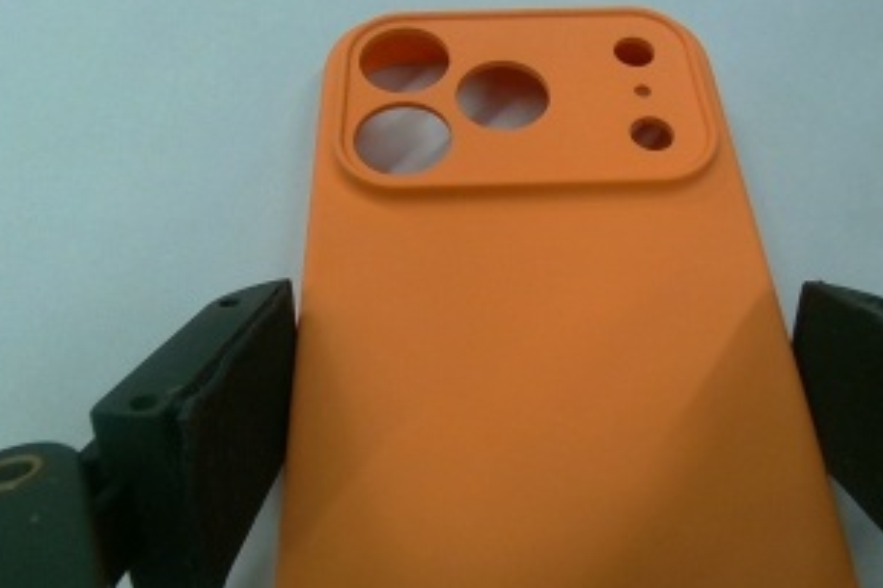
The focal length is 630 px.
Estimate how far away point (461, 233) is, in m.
0.093
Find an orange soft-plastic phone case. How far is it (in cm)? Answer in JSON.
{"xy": [560, 493], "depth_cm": 7.8}
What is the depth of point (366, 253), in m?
0.092
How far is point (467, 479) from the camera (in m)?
0.079
